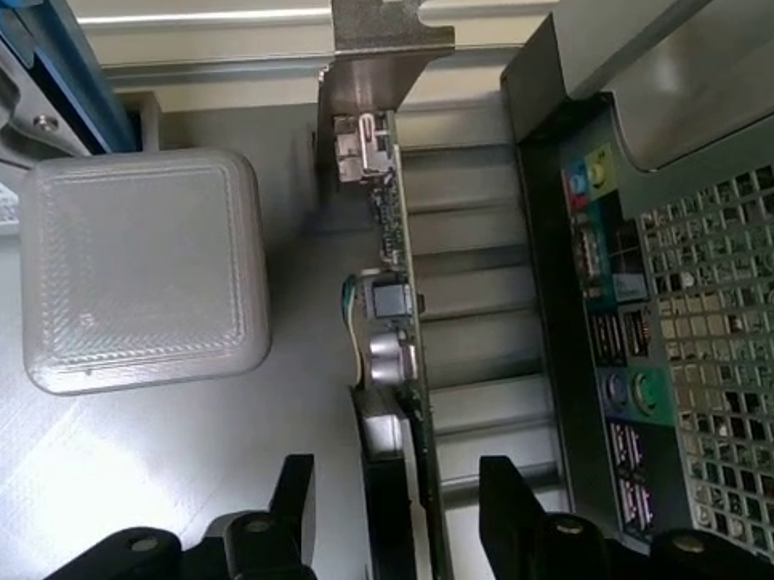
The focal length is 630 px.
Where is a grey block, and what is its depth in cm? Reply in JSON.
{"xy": [146, 266], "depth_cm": 7.3}
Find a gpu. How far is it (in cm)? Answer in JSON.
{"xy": [396, 310], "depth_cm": 13.7}
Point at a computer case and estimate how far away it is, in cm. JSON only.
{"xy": [737, 377], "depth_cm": 14.9}
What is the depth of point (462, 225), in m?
0.233
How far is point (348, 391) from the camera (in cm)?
21.0
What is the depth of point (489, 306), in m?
0.228
